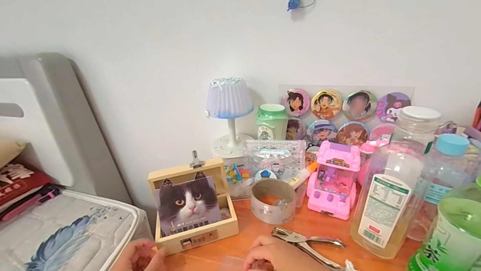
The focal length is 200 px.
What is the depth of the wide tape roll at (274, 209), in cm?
43.4
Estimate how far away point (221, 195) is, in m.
0.341
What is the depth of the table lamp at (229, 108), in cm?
52.5
